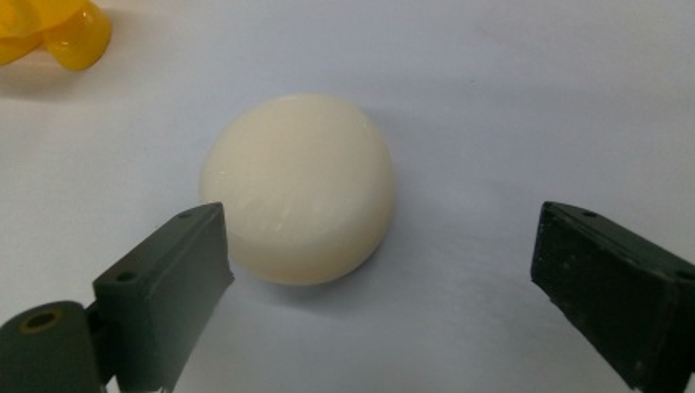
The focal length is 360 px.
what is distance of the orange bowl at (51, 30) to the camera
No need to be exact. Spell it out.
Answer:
Nineteen centimetres
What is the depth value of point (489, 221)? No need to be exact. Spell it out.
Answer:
Thirteen centimetres
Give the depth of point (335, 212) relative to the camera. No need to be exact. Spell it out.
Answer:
Eleven centimetres
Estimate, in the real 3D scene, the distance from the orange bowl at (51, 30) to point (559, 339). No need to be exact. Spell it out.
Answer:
Twenty-eight centimetres
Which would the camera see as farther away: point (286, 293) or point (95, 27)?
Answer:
Point (95, 27)
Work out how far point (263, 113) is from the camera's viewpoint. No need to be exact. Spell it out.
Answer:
Thirteen centimetres
